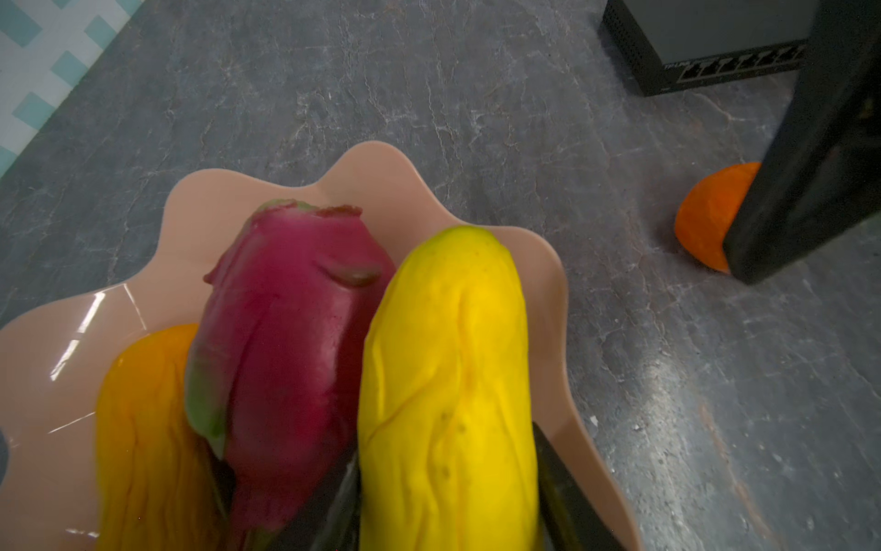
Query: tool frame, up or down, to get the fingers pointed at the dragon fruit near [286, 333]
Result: up
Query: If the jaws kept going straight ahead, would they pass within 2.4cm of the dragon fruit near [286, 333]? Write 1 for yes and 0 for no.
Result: 0
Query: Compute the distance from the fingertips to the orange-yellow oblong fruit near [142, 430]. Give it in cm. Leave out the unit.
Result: 12.0
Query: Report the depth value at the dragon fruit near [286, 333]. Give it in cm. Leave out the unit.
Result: 10.2
